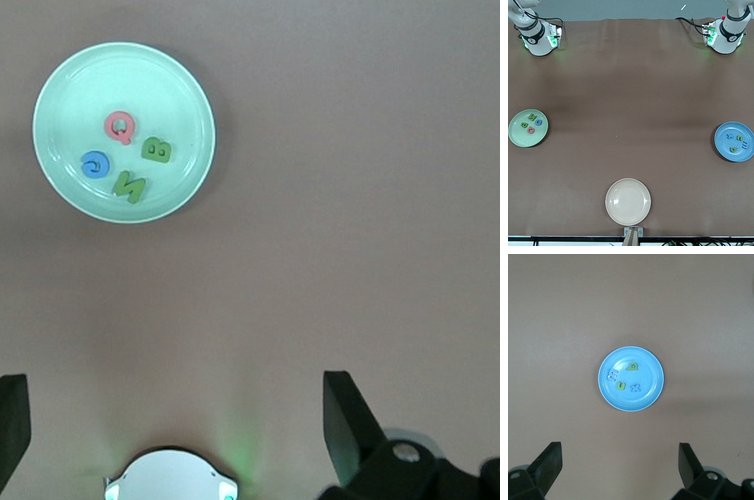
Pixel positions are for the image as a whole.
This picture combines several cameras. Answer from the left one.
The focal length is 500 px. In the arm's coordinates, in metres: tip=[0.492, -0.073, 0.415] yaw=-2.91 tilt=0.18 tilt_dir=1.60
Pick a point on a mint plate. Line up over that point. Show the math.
Mint plate: at (127, 155)
Going straight down, the gripper lands at: (208, 149)
Error right in the image ~ -0.094 m
Error up in the image ~ -0.010 m
Image right, in the arm's axes = (cos(yaw), sin(yaw)) = (cos(-2.91), sin(-2.91)) = (-0.973, -0.230)
Image up, in the arm's axes = (-sin(yaw), cos(yaw)) = (0.230, -0.973)
Move = error right * image right + error up * image up = -0.094 * (-0.973, -0.230) + (-0.010) * (0.230, -0.973) = (0.089, 0.031) m
New position = tip + move = (0.492, -0.073) + (0.089, 0.031) = (0.581, -0.042) m
Distance to move = sqrt(0.089**2 + 0.031**2) = 0.094 m
Lined up before the move (within 0.02 m)? 0.094 >= 0.02, so no
